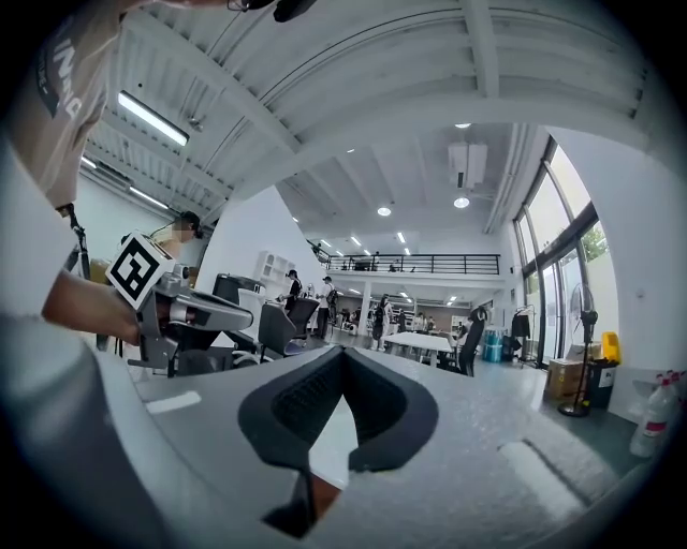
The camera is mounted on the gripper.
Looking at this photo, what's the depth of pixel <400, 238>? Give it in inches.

around 270.1 in

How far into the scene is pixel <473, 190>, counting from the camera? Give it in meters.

around 4.150 m

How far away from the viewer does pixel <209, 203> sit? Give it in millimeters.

around 3000 mm

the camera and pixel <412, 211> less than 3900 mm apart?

no

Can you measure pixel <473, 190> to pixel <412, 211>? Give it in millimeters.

around 2461 mm

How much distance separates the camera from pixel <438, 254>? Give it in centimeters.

around 573.7 cm

